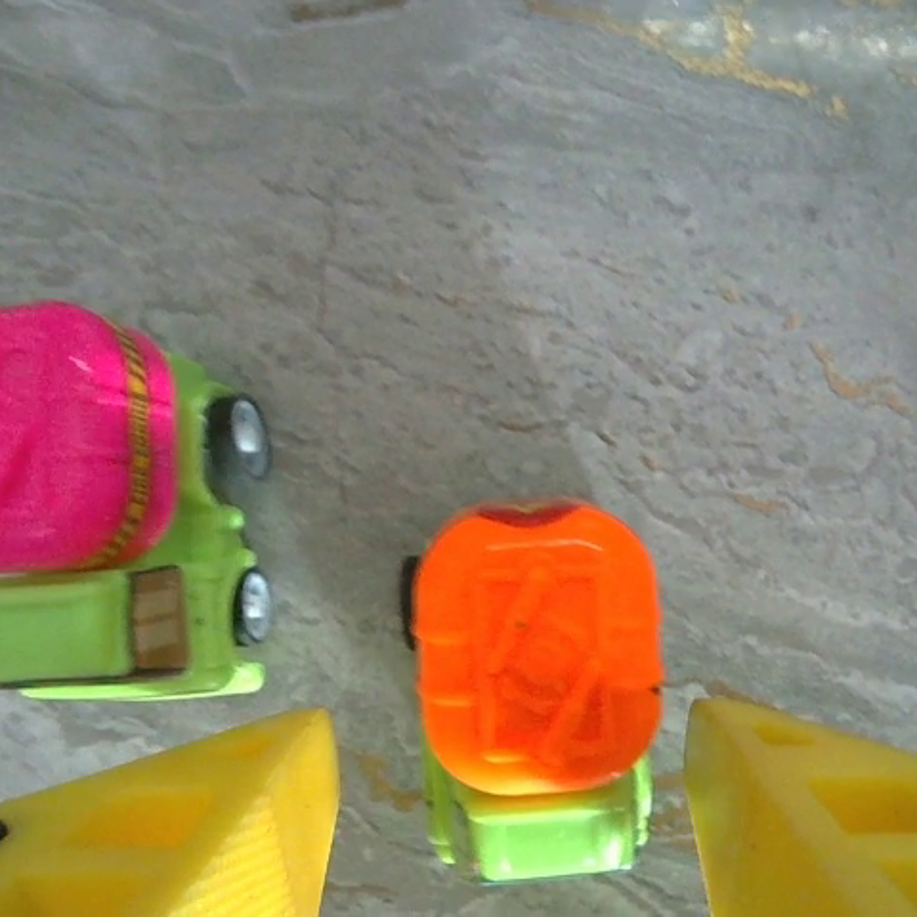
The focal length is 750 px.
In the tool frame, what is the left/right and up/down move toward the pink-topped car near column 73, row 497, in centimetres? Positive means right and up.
(-4.5, 3.6)

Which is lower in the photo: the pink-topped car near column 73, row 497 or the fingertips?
the fingertips

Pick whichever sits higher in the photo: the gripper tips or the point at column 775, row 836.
the gripper tips

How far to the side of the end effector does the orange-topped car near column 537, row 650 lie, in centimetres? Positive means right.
0.2

